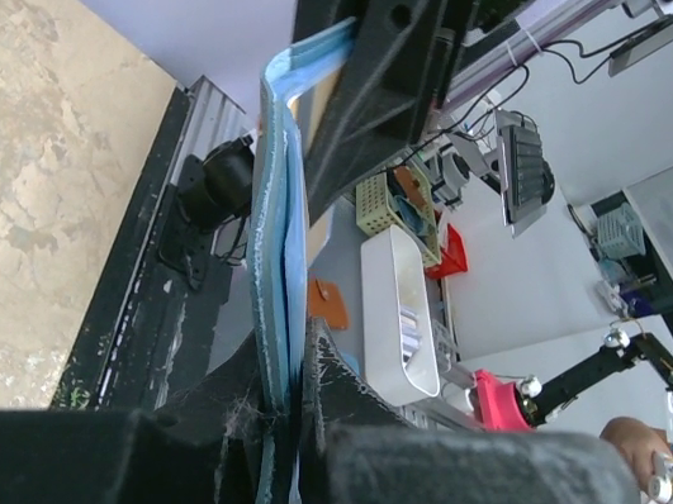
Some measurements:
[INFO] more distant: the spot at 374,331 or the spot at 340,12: spot at 374,331
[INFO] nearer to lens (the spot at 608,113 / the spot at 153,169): spot at 153,169
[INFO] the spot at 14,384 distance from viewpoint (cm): 41
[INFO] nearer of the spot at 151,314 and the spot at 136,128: spot at 151,314
